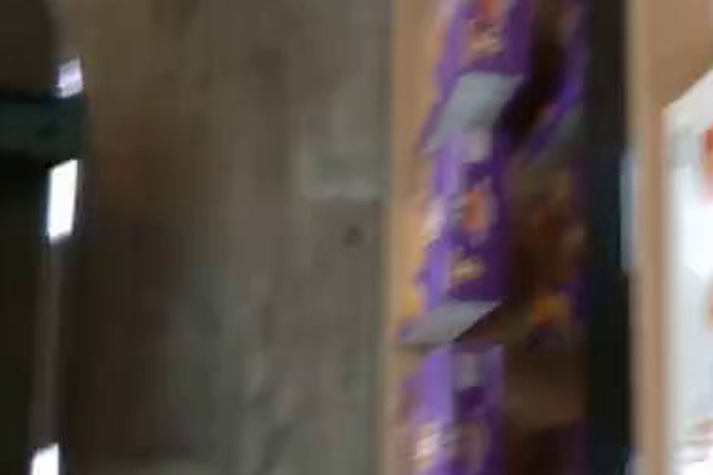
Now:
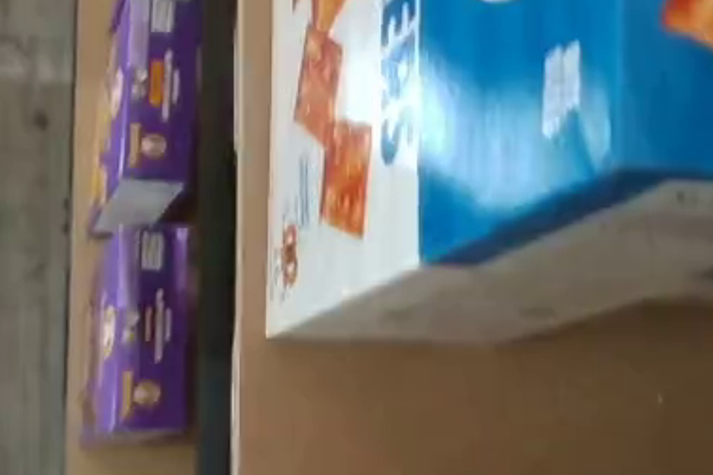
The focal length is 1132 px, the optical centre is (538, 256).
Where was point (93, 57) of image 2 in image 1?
[403, 175]
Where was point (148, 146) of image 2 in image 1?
[468, 268]
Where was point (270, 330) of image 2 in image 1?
out of view
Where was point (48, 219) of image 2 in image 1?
[358, 329]
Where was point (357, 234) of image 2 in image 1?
out of view
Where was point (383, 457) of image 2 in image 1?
out of view
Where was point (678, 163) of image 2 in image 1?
out of view
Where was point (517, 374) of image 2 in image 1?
out of view
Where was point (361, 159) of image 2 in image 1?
out of view
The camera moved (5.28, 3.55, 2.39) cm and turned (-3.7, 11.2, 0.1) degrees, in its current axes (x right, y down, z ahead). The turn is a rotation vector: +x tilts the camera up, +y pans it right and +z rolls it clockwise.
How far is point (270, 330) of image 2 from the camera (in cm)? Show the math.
Same point in image 1: out of view, so can't triangulate
Estimated depth ≈ 33.6 cm
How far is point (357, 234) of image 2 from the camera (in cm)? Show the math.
Same point in image 1: out of view, so can't triangulate
Estimated depth ≈ 26.1 cm
